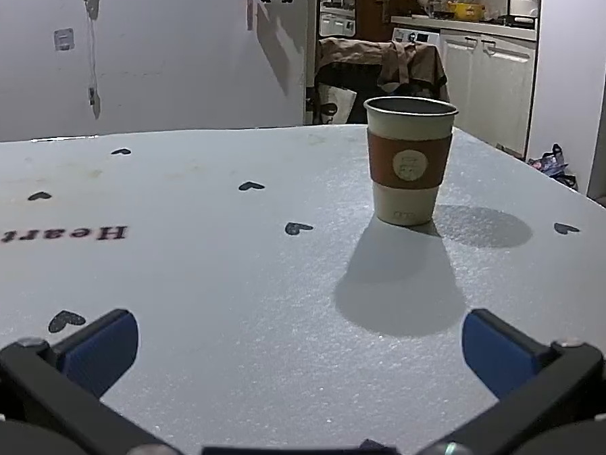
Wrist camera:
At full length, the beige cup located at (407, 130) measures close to 0.12 m.
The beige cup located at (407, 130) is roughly 0.07 m across.
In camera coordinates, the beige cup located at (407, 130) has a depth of 0.41 m.
